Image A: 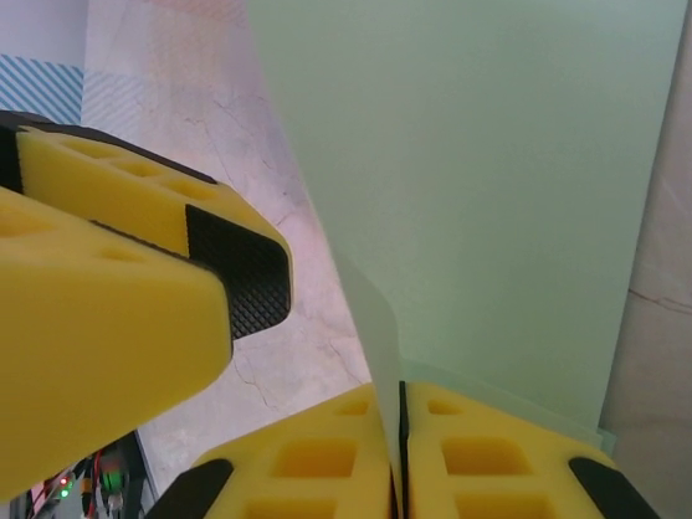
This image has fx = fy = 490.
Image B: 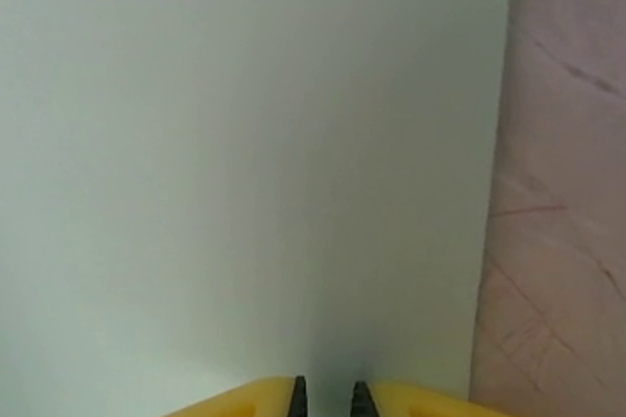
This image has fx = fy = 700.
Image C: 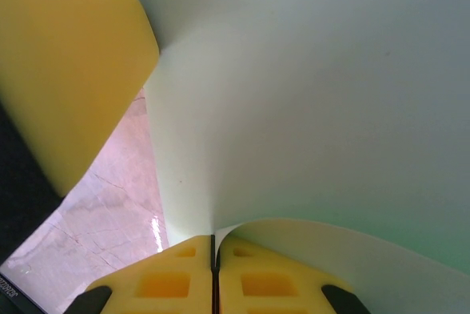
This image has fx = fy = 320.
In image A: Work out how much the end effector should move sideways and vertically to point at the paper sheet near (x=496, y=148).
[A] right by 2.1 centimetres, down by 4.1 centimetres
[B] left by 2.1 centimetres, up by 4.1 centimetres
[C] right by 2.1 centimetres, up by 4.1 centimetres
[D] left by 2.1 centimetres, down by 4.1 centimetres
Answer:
[C]
